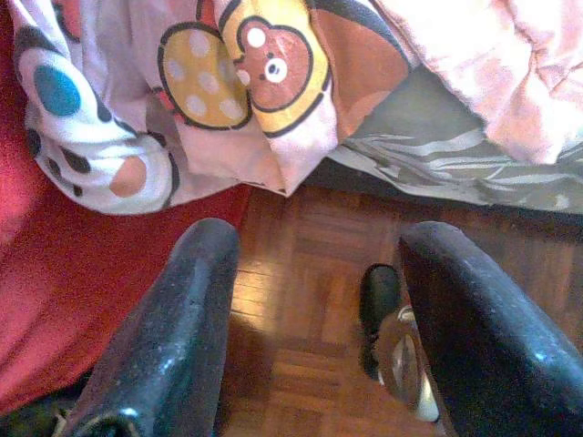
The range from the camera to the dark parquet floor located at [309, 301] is 66.8 cm.
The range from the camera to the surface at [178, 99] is 25.1 cm.
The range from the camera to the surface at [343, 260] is 67.1 cm.
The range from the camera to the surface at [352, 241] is 67.2 cm.
